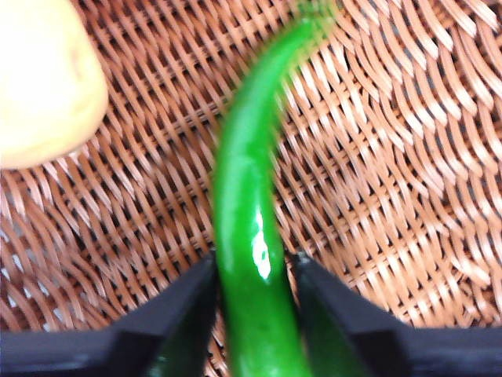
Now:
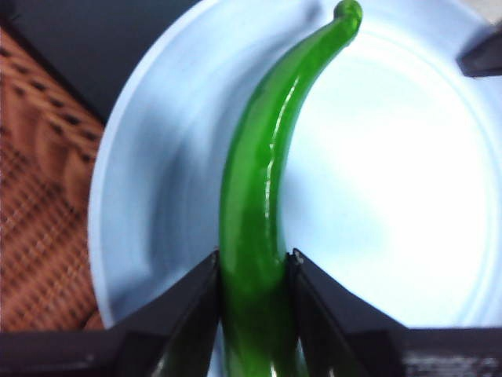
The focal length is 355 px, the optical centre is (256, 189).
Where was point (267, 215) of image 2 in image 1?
moved
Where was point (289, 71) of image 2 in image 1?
moved
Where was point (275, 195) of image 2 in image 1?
moved
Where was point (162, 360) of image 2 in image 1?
on the gripper
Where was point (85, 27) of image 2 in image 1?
out of view
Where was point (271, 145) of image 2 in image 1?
moved
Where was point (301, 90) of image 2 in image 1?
moved
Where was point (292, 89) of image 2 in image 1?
moved
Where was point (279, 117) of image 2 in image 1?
moved
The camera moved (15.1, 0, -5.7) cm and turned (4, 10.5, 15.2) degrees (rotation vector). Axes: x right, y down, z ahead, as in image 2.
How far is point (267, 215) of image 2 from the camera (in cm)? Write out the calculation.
In image 1: it moved, so can't triangulate
Depth ≈ 10.5 cm
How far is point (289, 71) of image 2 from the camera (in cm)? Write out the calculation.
In image 1: it moved, so can't triangulate
Depth ≈ 12.0 cm
